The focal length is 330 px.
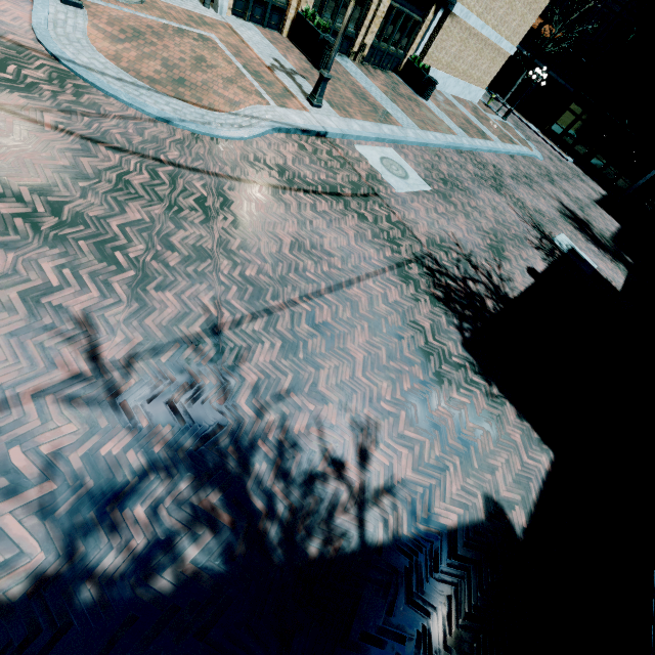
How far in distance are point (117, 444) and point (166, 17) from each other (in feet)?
35.8

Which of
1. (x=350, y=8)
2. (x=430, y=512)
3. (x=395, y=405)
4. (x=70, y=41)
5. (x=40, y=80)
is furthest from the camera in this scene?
(x=350, y=8)

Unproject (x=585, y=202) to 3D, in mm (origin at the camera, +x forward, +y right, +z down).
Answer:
(22406, 17680, -8577)

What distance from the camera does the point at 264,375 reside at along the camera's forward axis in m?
4.23

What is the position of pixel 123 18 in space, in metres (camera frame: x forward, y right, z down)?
(7.50, -4.67, -7.06)

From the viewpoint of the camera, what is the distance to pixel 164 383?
3629 mm

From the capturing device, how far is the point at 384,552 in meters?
3.67

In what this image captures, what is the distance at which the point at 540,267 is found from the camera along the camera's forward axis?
1109 cm

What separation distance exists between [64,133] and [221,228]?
2669 millimetres

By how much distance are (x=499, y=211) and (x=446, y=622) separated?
1295 centimetres

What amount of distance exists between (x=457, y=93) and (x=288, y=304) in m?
24.6

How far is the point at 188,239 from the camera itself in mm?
4918

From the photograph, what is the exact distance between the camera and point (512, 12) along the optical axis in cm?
1889

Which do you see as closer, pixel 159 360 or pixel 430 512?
pixel 159 360

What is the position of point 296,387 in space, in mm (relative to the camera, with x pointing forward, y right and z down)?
(4336, -413, 793)

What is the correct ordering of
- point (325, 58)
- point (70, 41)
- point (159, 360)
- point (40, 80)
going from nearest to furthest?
point (159, 360) < point (40, 80) < point (70, 41) < point (325, 58)

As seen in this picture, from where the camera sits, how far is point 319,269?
5.87 metres

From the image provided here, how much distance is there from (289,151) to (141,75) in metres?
3.25

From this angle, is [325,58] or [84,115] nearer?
[84,115]

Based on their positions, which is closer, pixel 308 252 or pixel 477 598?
pixel 477 598

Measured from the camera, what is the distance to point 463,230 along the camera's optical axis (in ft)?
32.3

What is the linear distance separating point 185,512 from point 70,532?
869 mm

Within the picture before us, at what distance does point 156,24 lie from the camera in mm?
8086
